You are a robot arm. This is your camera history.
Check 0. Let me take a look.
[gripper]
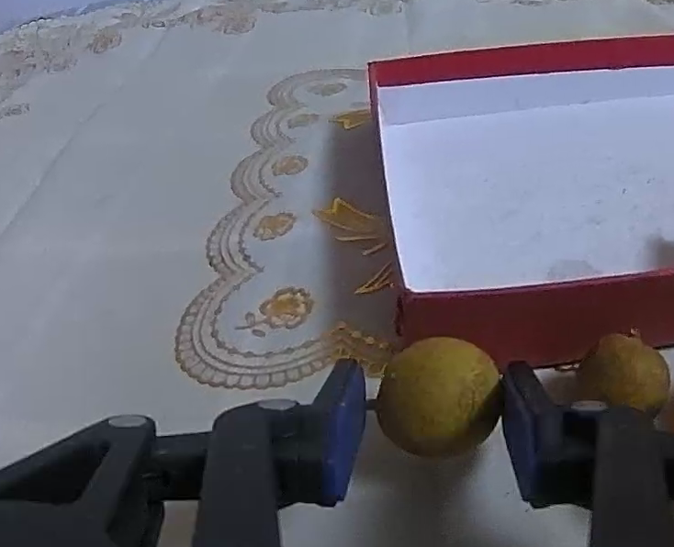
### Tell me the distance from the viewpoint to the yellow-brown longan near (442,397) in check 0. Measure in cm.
About 14.1 cm.

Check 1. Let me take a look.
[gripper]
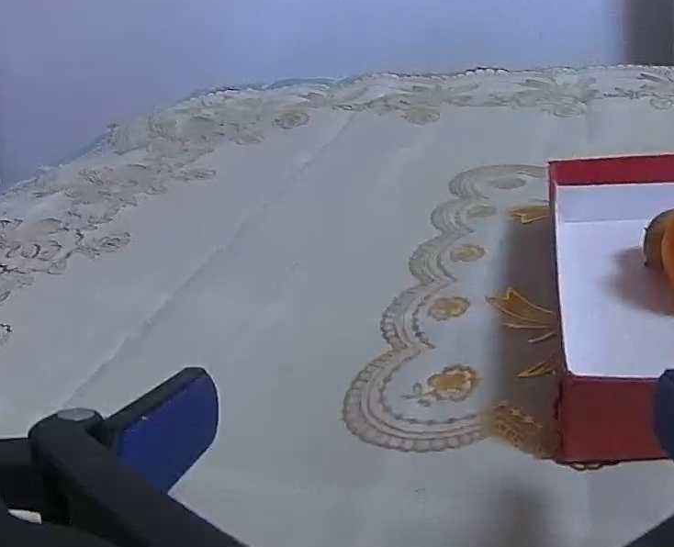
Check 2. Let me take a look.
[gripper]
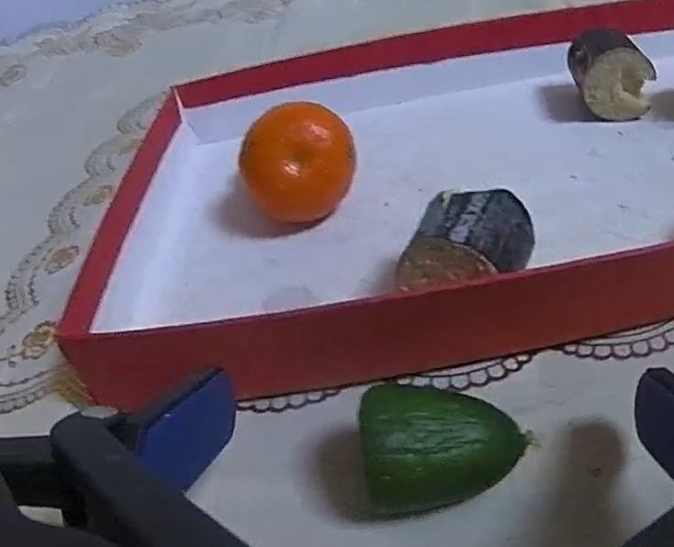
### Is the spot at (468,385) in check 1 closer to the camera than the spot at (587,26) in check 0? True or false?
True.

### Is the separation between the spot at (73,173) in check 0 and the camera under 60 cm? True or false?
True.

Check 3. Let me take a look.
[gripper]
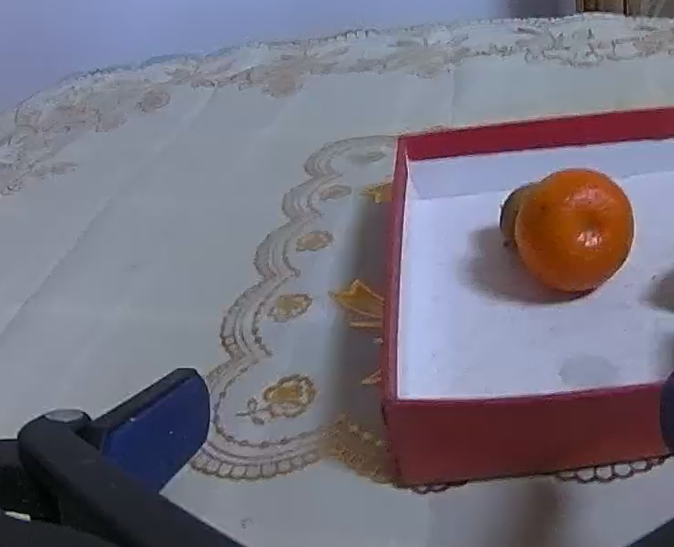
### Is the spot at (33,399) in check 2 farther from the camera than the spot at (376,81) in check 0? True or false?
False.

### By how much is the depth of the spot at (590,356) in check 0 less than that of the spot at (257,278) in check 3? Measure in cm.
13.0 cm.

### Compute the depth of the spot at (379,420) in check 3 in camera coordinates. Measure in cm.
About 21.7 cm.

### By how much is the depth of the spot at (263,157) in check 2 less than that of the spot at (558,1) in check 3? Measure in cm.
68.3 cm.

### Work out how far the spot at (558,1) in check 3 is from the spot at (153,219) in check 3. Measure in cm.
About 79.6 cm.

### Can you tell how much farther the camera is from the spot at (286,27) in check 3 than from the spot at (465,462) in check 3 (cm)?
About 78.5 cm.

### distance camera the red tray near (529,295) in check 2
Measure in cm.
About 17.3 cm.

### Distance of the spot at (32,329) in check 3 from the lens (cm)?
About 30.1 cm.

